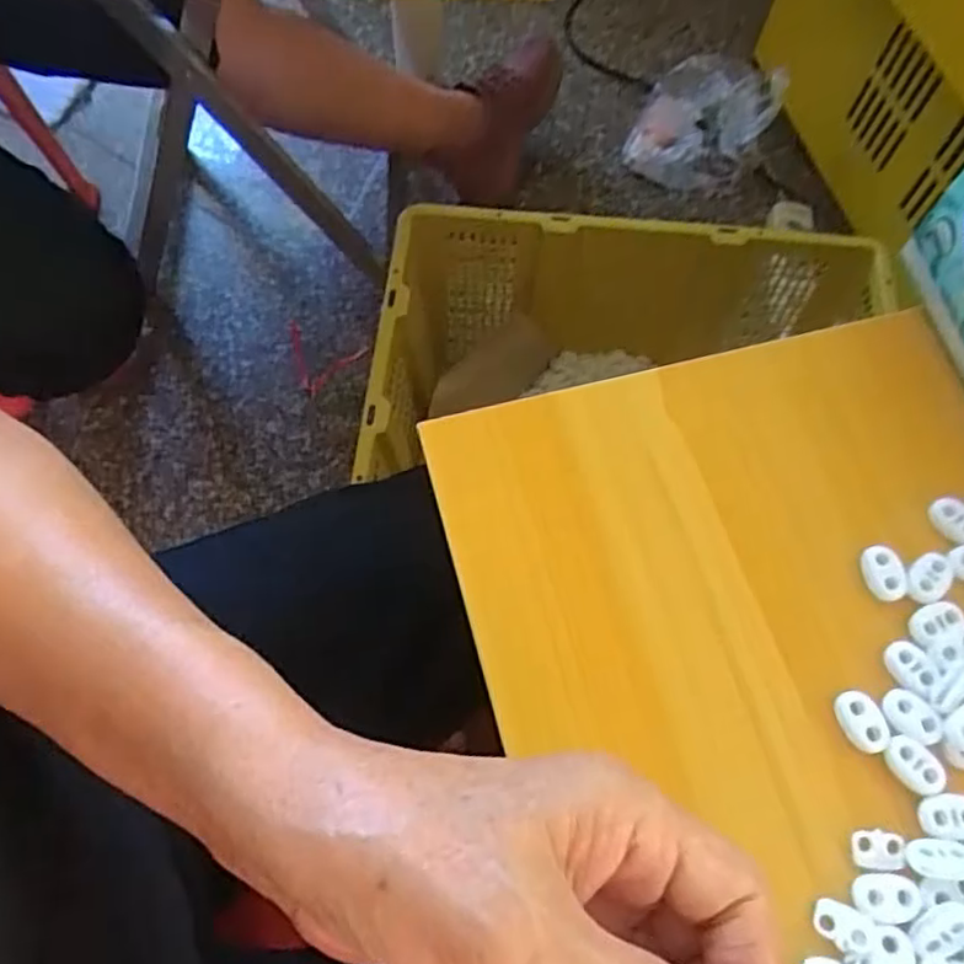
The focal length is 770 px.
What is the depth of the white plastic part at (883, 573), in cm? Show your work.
Endpoints: (884, 545), (884, 602)
True span ~ 2.3 cm
Span in pixels = 602 - 545 = 57 px
Depth = focal length * true span / span in pixels = 770 * 2.3 / 57 = 31.1 cm
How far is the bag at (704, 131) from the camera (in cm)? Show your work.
Endpoints: (738, 59), (668, 190)
True span ~ 20.6 cm
Span in pixels = sqrt((738 - 668)**2 + (190 - 59)**2) = 149 px
Depth = focal length * true span / span in pixels = 770 * 20.6 / 149 = 106.5 cm
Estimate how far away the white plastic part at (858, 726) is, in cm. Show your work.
Endpoints: (842, 692), (882, 752)
True span ~ 2.7 cm
Span in pixels = sqrt((882 - 842)**2 + (752 - 692)**2) = 72 px
Depth = focal length * true span / span in pixels = 770 * 2.7 / 72 = 28.9 cm
